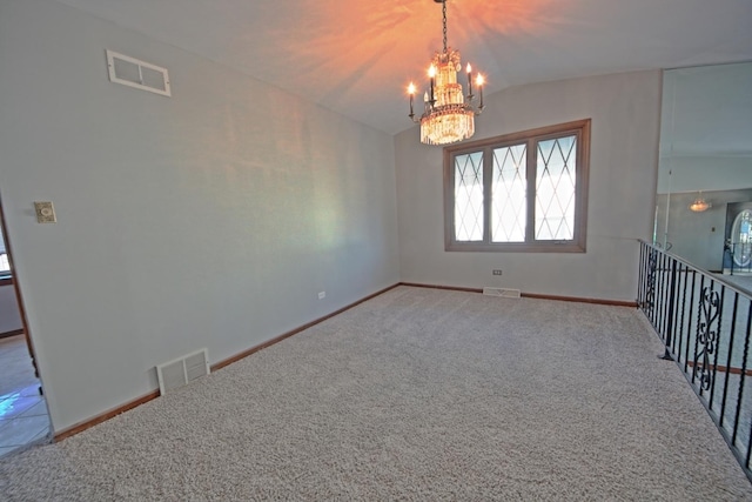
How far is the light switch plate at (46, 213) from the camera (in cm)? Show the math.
Opposite edges: (35, 212), (55, 212)
Actual size ≈ 12.0 cm
Size in the image = 55 - 35 = 20 px
Focal length ≈ 290 px
Depth = focal length * actual size / size in the image = 290 * 12.0 / 20 = 174.0 cm
